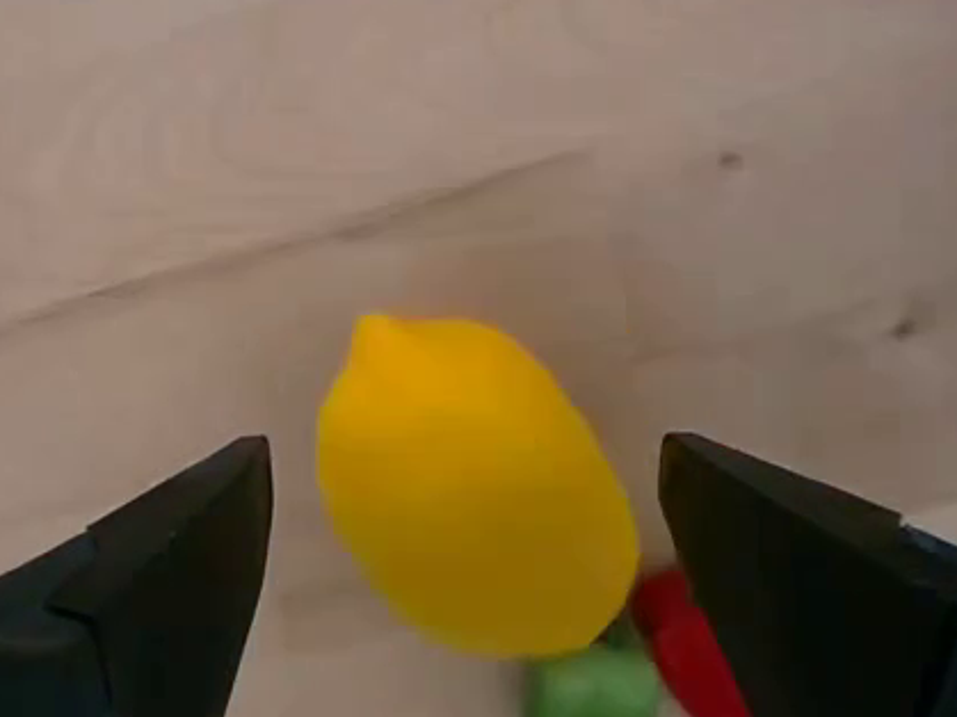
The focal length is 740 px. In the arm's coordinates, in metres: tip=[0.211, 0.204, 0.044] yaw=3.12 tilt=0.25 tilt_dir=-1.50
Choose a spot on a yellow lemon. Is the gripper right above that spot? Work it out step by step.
Yellow lemon: pixel (467, 480)
Going straight down, the gripper lands at: (459, 464)
Gap right in the picture ≈ 0.001 m
Gap up in the picture ≈ -0.003 m
Picture right, in the arm's axes = (cos(yaw), sin(yaw)) = (cos(3.12), sin(3.12)) = (-1.000, 0.022)
Picture up, in the arm's axes = (-sin(yaw), cos(yaw)) = (-0.022, -1.000)
Move = gap right * picture right + gap up * picture up = 0.001 * (-1.000, 0.022) + (-0.003) * (-0.022, -1.000) = (-0.001, 0.003) m
Goal = tip + move = (0.211, 0.204) + (-0.001, 0.003) = (0.210, 0.207) m
Length of the move = sqrt((-0.001)^2 + 0.003^2) = 0.003 m
Lined up (within 0.02 m)? 0.003 < 0.02, so yes
